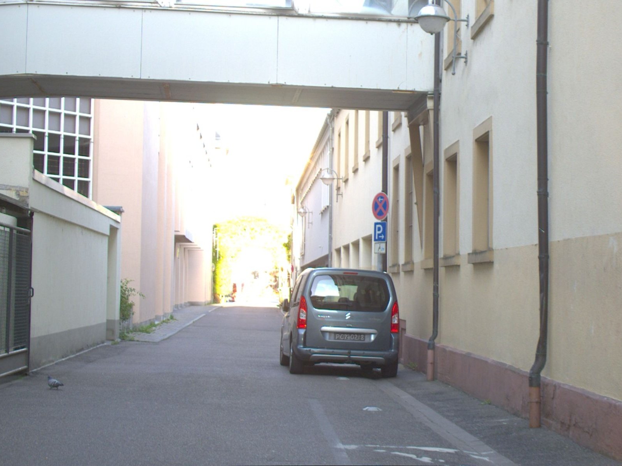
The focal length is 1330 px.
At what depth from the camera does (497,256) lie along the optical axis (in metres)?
17.1

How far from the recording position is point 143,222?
37752 mm

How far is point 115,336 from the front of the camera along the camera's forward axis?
2944 centimetres

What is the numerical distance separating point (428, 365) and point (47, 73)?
8095mm

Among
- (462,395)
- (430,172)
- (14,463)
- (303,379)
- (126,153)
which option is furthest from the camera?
(126,153)

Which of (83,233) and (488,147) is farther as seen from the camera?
(83,233)

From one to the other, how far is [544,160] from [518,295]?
2.05 meters

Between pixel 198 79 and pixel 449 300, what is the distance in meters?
5.13

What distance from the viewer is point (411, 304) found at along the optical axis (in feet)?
85.0

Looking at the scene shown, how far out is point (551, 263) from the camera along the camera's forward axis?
12.6 metres

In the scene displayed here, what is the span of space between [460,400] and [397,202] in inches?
419

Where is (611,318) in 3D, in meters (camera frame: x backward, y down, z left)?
(-10.73, 0.69, -2.43)

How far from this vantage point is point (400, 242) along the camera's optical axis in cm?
2855

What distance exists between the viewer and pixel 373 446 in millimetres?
12087

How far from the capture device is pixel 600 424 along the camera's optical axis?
1085 centimetres

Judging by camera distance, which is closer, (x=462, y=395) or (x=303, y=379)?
(x=462, y=395)

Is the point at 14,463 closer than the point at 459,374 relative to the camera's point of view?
Yes

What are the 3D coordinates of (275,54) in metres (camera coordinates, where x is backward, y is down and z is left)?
(-20.54, -2.74, 0.54)

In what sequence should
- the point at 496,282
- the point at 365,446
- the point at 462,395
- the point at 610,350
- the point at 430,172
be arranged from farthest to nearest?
the point at 430,172, the point at 462,395, the point at 496,282, the point at 365,446, the point at 610,350

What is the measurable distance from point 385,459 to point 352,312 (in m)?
10.6

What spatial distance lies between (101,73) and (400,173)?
9.99 metres

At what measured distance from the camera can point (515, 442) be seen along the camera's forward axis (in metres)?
12.6

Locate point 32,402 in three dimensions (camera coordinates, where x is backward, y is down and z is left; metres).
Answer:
(-15.30, 1.93, 3.19)
